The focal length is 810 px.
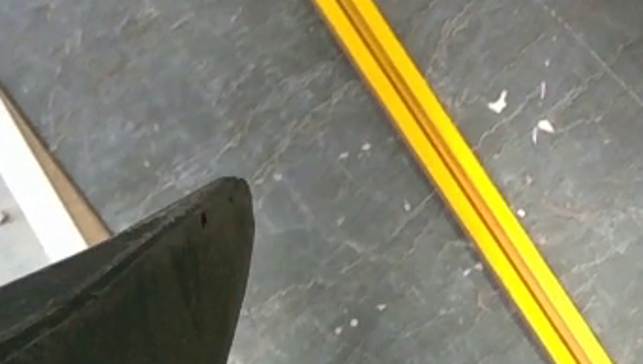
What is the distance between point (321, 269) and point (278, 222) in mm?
28

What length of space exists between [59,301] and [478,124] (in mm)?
294

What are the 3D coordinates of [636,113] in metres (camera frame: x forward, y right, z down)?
(0.373, 0.152, -0.032)

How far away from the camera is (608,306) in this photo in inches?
14.69

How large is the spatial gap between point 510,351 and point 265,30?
18.2 cm

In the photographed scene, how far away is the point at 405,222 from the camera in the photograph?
370 mm

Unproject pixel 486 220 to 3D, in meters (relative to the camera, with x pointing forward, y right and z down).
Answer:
(0.370, 0.076, 0.018)

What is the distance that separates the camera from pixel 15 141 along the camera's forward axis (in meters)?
0.362

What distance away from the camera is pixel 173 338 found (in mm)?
120

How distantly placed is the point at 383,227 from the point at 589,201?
99mm

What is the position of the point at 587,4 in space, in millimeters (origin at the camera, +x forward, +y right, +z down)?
(372, 128, -85)

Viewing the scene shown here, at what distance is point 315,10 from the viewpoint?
36.8 centimetres

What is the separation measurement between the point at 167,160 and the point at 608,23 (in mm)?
212

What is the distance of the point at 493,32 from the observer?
0.371m

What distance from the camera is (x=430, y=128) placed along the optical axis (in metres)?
0.370

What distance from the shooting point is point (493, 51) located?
1.218 ft

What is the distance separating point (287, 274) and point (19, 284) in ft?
0.861

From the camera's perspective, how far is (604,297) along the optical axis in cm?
37.3
